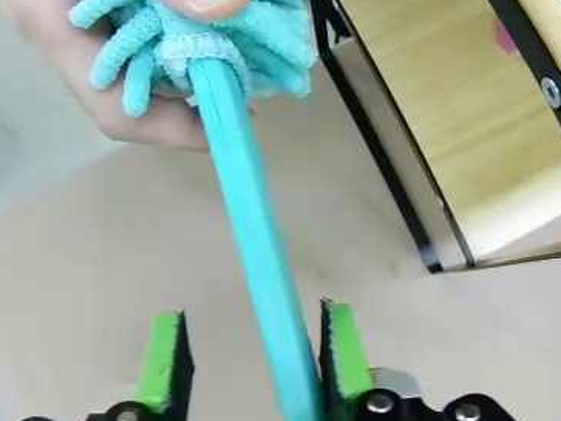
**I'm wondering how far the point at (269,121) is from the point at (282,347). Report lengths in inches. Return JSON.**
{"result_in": 14.0}

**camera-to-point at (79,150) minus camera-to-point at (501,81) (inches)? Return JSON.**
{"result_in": 47.0}

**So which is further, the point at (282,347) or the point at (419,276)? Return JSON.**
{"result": "point at (419,276)"}

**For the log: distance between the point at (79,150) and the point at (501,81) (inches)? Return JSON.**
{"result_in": 54.1}

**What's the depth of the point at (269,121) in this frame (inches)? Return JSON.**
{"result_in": 18.4}

